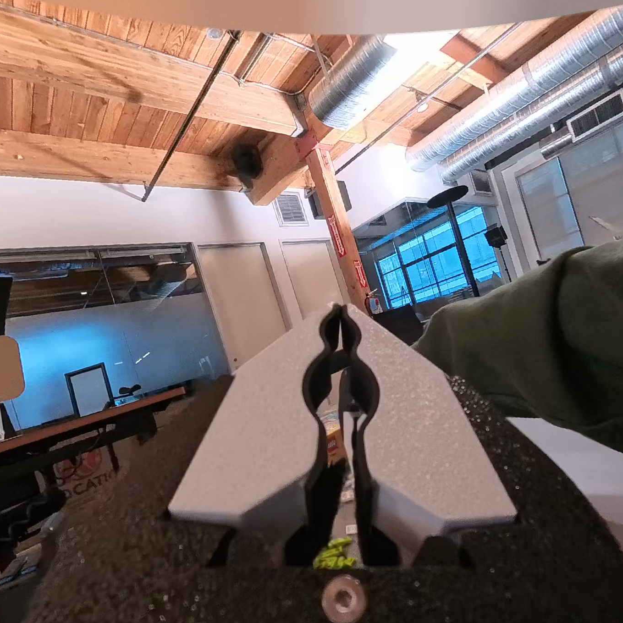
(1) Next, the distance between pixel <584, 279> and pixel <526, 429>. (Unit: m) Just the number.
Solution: 0.32
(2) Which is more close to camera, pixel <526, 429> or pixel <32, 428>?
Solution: pixel <526, 429>
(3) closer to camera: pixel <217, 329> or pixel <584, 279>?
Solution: pixel <584, 279>
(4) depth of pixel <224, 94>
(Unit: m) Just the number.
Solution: 3.55
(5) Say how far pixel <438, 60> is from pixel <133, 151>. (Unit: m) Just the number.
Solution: 3.20
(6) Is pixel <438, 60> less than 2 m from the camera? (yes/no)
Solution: no
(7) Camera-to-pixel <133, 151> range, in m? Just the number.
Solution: 4.20
